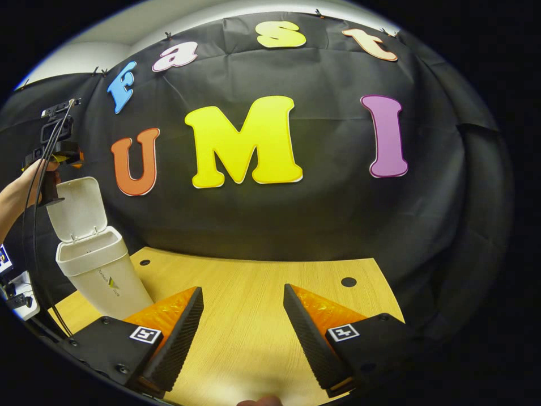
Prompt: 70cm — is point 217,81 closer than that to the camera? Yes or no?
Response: yes

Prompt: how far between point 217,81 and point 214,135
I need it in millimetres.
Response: Best guess: 247mm.

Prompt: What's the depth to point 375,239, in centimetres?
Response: It's about 57.8cm away.

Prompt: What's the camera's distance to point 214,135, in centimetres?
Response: Roughly 51.1cm.

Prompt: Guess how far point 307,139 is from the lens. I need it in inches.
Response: 19.0in.

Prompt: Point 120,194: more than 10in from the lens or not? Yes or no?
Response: yes

